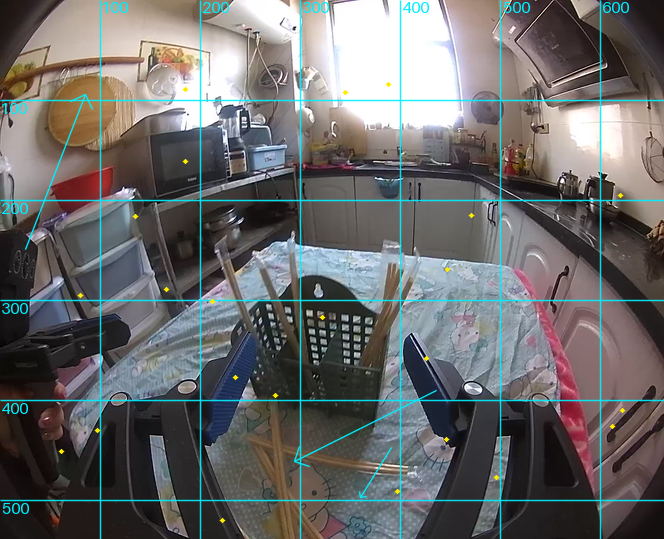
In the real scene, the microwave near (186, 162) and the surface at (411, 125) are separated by 1779 mm, point to point.
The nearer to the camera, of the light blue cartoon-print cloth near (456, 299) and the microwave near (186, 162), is the light blue cartoon-print cloth.
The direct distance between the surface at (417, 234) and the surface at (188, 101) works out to 1738 mm.
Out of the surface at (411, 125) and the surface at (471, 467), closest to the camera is the surface at (471, 467).
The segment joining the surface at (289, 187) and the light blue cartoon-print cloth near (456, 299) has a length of 1562 mm.
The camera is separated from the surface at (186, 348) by 409 mm.
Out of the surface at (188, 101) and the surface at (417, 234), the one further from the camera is the surface at (417, 234).
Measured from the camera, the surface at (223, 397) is 73 mm away.
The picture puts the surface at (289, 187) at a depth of 1775 mm.
